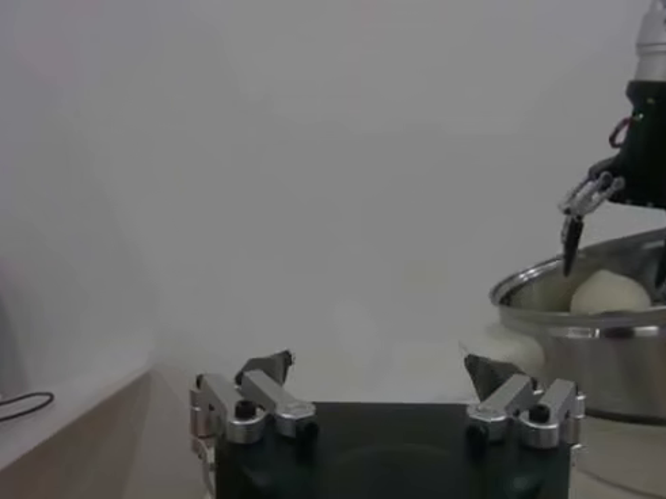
The camera sees the point at (240,262) at a depth of 72.6 cm.
The scene depth at the point at (548,125) is 67.6 cm.
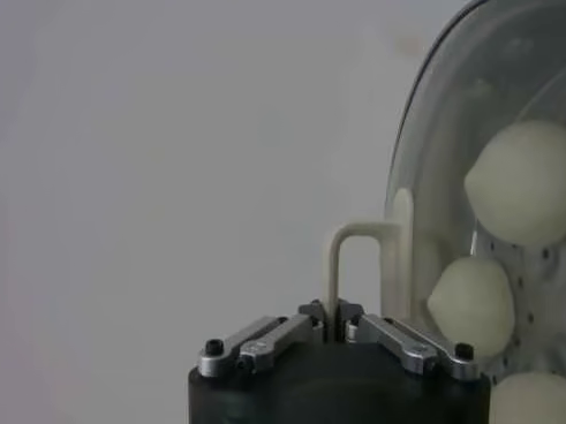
The camera sees the point at (287,95) at a depth of 55.3 cm.
The scene depth at the point at (123,290) is 53.1 cm.
